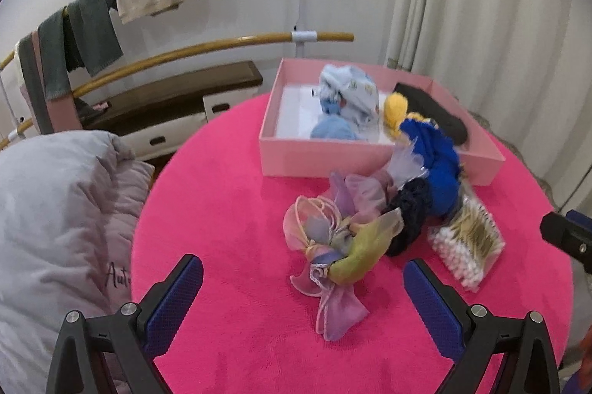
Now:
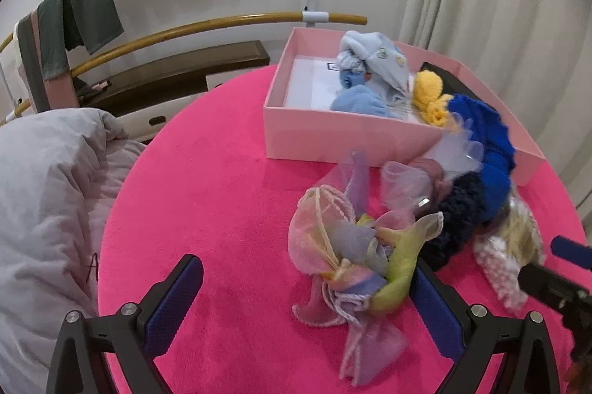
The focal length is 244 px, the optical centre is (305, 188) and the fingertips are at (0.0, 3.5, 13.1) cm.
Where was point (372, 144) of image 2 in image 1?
[342, 162]
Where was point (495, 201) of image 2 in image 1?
[442, 199]
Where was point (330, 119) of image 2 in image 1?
[309, 145]
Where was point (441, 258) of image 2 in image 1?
[396, 244]
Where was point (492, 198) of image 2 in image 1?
[439, 197]
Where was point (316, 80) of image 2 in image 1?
[302, 106]
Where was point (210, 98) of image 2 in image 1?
[214, 126]
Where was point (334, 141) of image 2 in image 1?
[312, 161]
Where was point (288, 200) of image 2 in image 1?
[281, 207]
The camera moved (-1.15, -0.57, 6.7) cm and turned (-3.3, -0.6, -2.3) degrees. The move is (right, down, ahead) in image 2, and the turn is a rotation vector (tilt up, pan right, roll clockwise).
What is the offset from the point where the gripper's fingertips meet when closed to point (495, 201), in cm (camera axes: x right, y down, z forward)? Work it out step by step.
In image 1: (442, 199)
Lens distortion: too large to triangulate
Depth ≈ 13.9 cm
Right of the camera ≈ 13.9 cm
Down from the camera ≈ 0.9 cm
From the fingertips = (right, down, depth) - fingertips = (13.9, 0.9, 13.9) - (0.0, 3.5, 13.1) = (13.9, -2.6, 0.8) cm
Is that point where the fingertips would close? no
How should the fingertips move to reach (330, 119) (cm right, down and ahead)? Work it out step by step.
In image 1: (309, 145)
Lens distortion: too large to triangulate
Depth ≈ 17.7 cm
Right of the camera ≈ 1.9 cm
Down from the camera ≈ -5.2 cm
From the fingertips = (right, down, depth) - fingertips = (1.9, -5.2, 17.7) - (0.0, 3.5, 13.1) = (1.9, -8.7, 4.6) cm
Is that point where the fingertips would close? no
